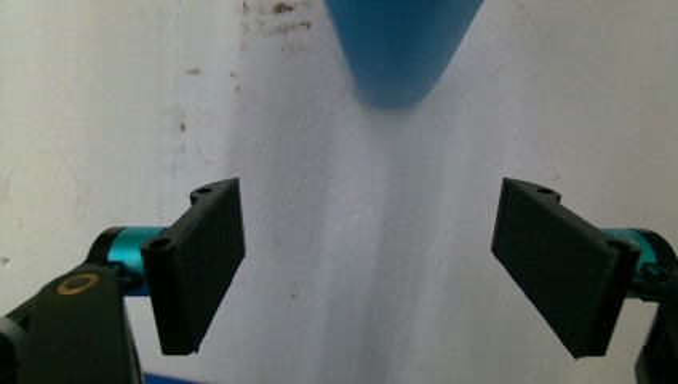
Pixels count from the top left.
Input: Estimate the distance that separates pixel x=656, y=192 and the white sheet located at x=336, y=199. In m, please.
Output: approximately 0.162 m
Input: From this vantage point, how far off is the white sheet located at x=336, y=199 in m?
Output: approximately 0.192 m
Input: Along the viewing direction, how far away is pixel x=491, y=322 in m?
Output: approximately 0.187 m
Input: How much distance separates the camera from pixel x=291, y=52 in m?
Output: approximately 0.190 m
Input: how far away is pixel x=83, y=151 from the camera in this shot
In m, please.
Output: approximately 0.209 m
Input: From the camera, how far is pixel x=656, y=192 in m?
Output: approximately 0.172 m
